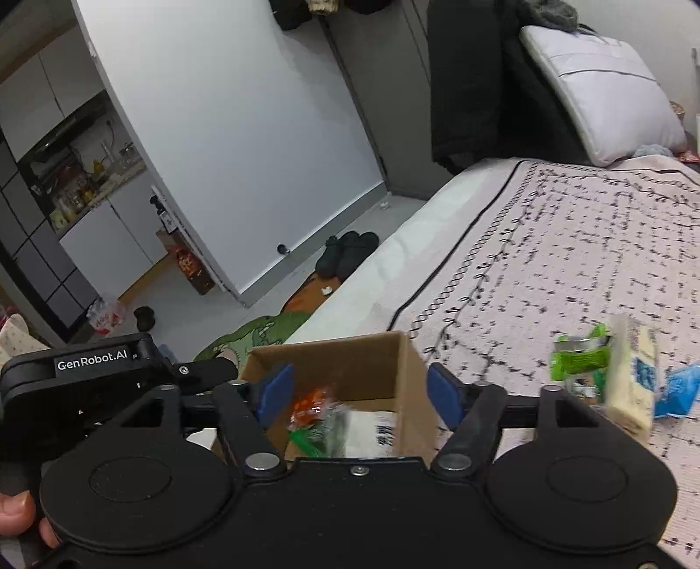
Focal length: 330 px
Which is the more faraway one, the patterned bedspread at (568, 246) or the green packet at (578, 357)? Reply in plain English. Of the patterned bedspread at (568, 246) and the green packet at (578, 357), the one farther from the camera is the patterned bedspread.
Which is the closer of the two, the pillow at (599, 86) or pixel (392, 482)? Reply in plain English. When the pillow at (599, 86) and pixel (392, 482) are compared by distance to the camera, the closer is pixel (392, 482).
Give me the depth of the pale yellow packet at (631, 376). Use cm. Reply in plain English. The pale yellow packet at (631, 376) sits 16 cm from the camera.
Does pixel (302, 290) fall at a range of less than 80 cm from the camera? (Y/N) N
